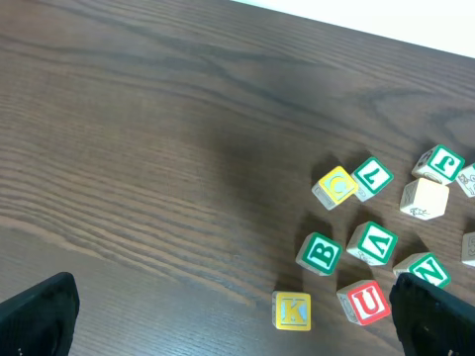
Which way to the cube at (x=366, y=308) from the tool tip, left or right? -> Right.
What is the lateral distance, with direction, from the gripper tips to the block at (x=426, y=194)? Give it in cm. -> 18.7 cm right.
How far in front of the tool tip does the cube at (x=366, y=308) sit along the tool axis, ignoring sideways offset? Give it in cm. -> Approximately 13.0 cm.
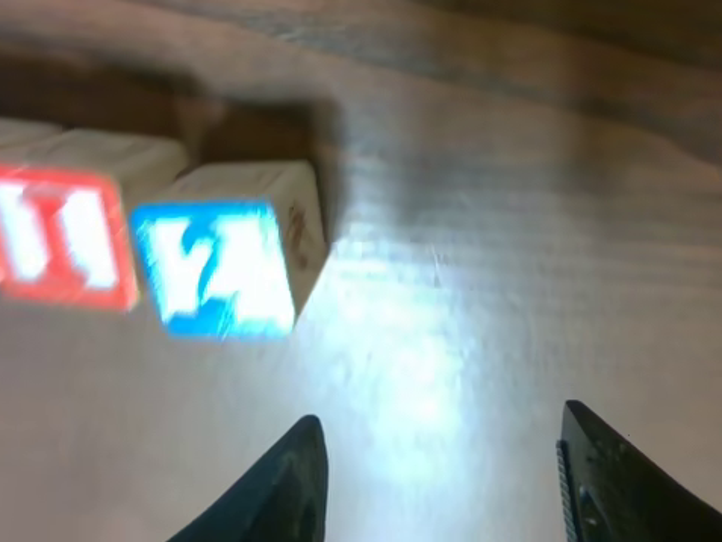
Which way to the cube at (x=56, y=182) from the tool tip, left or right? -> Left.
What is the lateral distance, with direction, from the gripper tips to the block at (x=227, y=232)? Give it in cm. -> 4.0 cm left.
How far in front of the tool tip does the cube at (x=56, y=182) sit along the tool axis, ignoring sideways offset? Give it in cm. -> Approximately 2.0 cm.
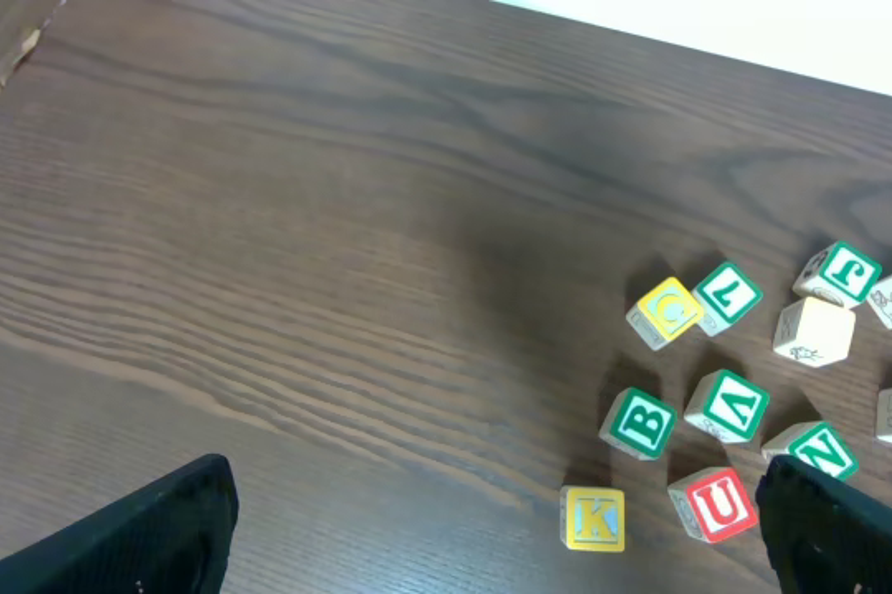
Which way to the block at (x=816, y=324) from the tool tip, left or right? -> Right.
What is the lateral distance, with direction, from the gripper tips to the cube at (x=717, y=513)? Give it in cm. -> 11.8 cm right.
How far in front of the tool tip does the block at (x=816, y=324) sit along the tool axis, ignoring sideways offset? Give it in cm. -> Approximately 20.1 cm.
